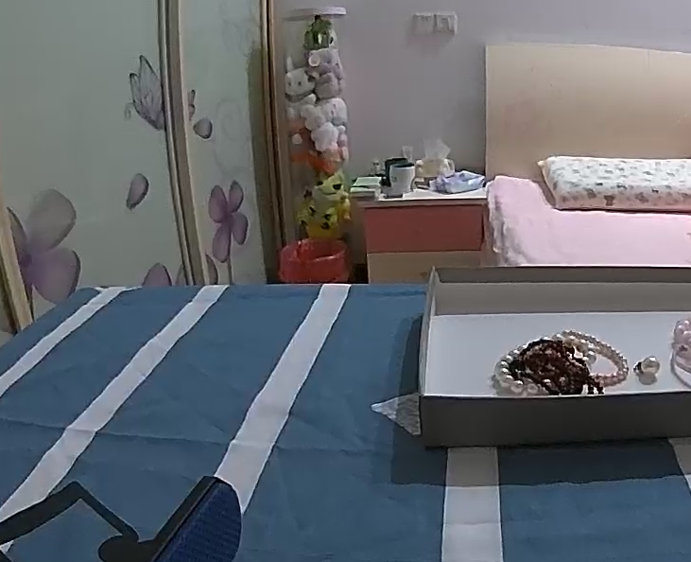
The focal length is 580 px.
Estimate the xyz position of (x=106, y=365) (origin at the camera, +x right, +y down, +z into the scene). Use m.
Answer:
(-0.199, 0.065, 0.448)

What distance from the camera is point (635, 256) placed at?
1.41 m

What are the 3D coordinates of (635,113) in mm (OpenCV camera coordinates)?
(1125, -693, 2056)

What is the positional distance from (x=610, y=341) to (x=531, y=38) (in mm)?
2051

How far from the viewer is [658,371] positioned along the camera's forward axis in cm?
35.6

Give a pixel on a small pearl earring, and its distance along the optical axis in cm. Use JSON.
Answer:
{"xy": [647, 369], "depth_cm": 35.6}

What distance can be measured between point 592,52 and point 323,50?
1.05m

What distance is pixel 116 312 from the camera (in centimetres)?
55.9

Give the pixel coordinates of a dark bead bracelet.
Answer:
(559, 364)

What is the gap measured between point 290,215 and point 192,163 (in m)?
0.79

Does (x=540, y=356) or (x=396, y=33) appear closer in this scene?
(x=540, y=356)

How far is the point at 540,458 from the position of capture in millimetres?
295

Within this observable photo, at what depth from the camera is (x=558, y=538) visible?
0.24 meters

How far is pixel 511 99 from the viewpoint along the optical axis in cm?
214.8

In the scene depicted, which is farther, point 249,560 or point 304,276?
point 304,276

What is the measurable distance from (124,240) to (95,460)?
3.737 feet

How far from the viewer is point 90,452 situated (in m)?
0.34

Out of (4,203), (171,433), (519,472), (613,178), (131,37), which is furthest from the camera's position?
(613,178)

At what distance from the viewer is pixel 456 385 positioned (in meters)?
0.37
